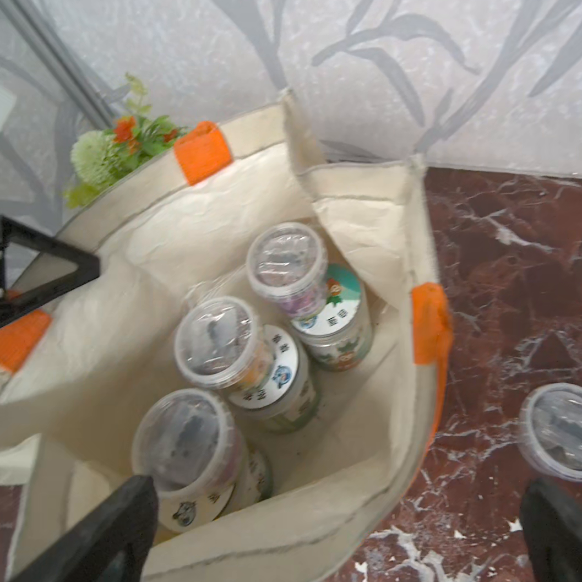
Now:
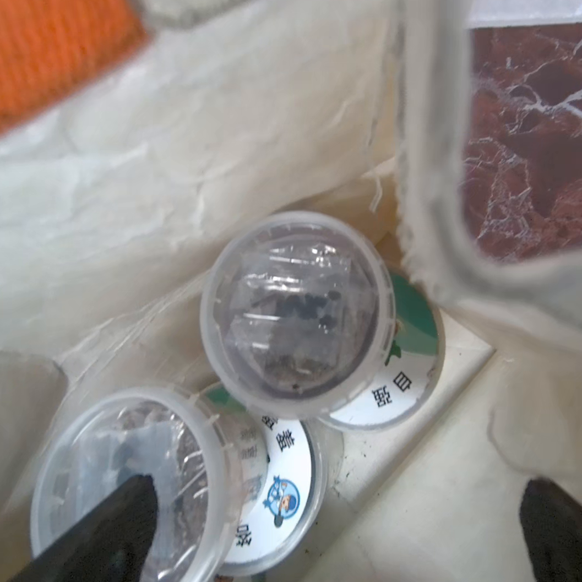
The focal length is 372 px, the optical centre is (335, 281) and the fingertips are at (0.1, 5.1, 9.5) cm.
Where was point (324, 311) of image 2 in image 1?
[296, 258]
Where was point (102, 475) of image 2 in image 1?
[202, 334]
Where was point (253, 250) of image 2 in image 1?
[272, 237]
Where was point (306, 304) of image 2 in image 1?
[290, 257]
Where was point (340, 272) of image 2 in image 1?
[304, 244]
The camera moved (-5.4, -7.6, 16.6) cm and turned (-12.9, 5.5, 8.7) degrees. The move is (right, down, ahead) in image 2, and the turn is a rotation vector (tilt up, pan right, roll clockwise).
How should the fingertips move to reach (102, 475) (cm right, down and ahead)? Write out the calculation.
Same point in image 1: (202, 334)
Lens distortion: small
Corrected for the turn = (202, 334) rotated by (12.9, -5.5, -8.7) degrees = (166, 273)
Parallax in y = 273 - 475 = -202 px
Pixels from centre = 273 - 281 = -8 px
Depth = (focal length × move down - pixels from centre × move ahead) / parallax = (372 × (-7.6) - (-8) × 16.6) / (-202) = (-2827.2 - (-132.8)) / (-202) = -2694.4 / (-202) = 13.3 cm
Right of the camera ≈ -8.3 cm
Down from the camera ≈ 6.5 cm
From the fingertips = (right, down, depth) - fingertips = (-8.3, 6.5, 13.3) - (0.1, 5.1, 9.5) = (-8.4, 1.4, 3.8) cm
Between the fingers? no
